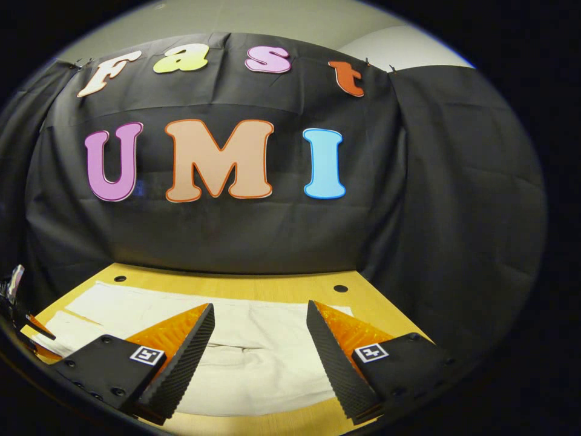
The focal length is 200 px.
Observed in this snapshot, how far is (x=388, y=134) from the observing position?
70.4cm

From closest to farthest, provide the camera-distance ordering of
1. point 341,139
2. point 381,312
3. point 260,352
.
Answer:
1. point 260,352
2. point 381,312
3. point 341,139

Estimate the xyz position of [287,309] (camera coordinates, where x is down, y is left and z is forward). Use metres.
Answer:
(0.281, 0.001, 0.474)

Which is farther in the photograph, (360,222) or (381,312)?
(360,222)

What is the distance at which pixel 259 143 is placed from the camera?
55.6cm

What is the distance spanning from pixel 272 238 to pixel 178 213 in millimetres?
319

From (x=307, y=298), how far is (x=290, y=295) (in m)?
0.055

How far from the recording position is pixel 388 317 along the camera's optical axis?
1.430ft

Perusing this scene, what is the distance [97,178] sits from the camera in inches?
15.60

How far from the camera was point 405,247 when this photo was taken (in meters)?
0.774

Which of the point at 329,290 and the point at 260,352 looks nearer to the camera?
the point at 260,352

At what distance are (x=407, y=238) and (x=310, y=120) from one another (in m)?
0.686

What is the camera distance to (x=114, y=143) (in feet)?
1.297

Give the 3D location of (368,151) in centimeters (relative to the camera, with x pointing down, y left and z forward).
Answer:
(-29.8, -32.4, 69.6)

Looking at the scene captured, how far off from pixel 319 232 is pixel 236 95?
615mm

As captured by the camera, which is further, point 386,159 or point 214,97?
point 386,159

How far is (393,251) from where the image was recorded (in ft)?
2.674

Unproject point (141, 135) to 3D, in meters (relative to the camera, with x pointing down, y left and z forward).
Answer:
(-0.312, 0.461, 0.430)

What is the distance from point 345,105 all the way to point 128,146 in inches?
32.30

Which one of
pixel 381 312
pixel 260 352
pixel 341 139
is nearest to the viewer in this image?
pixel 260 352

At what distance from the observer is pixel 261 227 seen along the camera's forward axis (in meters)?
0.613

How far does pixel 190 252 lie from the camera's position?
1.886ft

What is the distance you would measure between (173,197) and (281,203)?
339 mm
